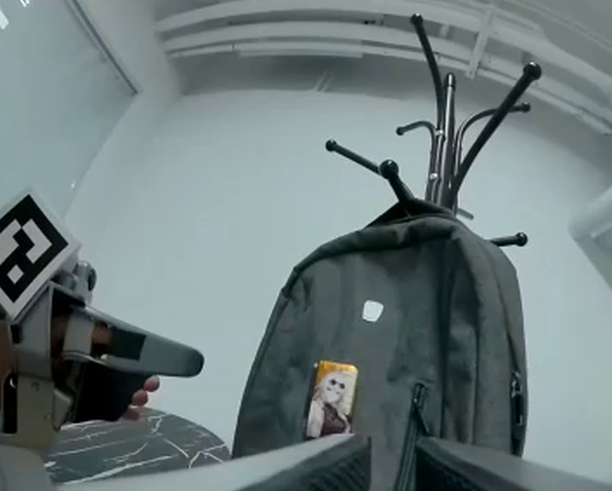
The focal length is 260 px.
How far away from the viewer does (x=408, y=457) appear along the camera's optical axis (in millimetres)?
155

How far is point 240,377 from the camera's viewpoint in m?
1.05

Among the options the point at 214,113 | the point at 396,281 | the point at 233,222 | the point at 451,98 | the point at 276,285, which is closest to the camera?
the point at 396,281

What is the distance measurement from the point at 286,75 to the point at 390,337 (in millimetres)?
1987

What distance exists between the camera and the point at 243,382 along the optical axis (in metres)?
1.03

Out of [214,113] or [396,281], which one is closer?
[396,281]

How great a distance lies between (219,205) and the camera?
4.640ft

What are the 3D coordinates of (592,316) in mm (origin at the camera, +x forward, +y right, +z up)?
(742, 1365, -280)

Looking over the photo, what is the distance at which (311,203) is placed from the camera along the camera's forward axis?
4.227ft

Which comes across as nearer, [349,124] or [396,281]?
[396,281]

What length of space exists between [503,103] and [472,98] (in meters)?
1.60

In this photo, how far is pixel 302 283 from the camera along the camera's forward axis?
0.34 metres

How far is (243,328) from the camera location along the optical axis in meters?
1.13

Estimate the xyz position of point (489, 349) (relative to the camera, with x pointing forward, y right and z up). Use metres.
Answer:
(0.123, 0.110, -0.061)

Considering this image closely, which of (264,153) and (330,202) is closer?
(330,202)

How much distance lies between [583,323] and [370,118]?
62.53 inches

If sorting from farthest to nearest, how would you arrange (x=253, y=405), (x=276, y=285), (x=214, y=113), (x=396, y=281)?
1. (x=214, y=113)
2. (x=276, y=285)
3. (x=253, y=405)
4. (x=396, y=281)

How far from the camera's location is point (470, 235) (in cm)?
18.0

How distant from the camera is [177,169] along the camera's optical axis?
1.62 m

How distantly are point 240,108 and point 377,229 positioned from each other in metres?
1.73

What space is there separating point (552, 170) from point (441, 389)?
169.1cm

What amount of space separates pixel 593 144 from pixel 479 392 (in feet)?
7.27

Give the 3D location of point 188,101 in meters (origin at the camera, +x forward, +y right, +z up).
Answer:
(1.901, -0.886, 1.040)
